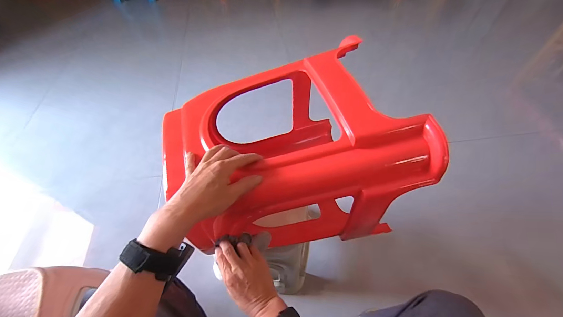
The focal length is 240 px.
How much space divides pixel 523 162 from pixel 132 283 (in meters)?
2.009

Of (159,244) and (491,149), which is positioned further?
(491,149)

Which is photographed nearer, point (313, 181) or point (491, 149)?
point (313, 181)

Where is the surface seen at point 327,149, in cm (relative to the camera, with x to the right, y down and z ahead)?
(8.0, -1.6, 42.1)

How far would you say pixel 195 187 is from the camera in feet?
1.073

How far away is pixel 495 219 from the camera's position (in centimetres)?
105.5

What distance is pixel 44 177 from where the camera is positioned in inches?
48.34

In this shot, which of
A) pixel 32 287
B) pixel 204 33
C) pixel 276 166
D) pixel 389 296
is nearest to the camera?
pixel 276 166

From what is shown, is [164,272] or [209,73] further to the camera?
[209,73]

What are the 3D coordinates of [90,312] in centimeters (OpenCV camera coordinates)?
(-18.7, 15.0, 23.7)

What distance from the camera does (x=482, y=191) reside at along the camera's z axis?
1116 millimetres

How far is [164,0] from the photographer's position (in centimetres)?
203.7

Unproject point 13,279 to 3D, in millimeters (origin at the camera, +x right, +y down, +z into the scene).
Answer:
(-619, 280, 559)

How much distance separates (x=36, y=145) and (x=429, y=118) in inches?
65.24

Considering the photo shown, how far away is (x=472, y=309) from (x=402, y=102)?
1.906 meters

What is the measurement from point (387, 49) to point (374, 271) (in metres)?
1.843

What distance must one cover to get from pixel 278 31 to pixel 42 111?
1.842 meters

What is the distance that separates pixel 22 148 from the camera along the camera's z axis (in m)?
1.192

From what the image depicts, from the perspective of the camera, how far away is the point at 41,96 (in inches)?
48.68

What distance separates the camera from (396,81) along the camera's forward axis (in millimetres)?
2023

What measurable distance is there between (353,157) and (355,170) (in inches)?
0.89

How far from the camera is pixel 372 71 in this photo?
2088 mm

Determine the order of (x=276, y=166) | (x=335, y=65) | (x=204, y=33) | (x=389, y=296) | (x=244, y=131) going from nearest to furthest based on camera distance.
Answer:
(x=276, y=166), (x=335, y=65), (x=389, y=296), (x=244, y=131), (x=204, y=33)
